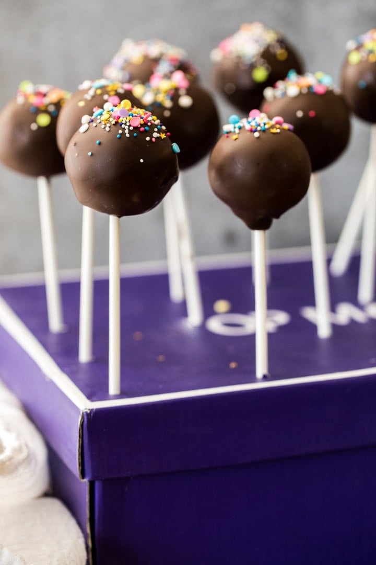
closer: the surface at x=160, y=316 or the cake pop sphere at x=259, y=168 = The cake pop sphere at x=259, y=168.
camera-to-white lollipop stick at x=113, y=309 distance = 44.5 centimeters.
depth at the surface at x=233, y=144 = 43.7 centimeters.
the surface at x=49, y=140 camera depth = 49.4 centimeters.
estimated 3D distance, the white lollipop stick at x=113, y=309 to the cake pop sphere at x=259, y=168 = 7.3 centimeters.
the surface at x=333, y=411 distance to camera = 45.3 centimeters.
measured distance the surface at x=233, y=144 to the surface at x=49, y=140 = 9.2 centimeters.
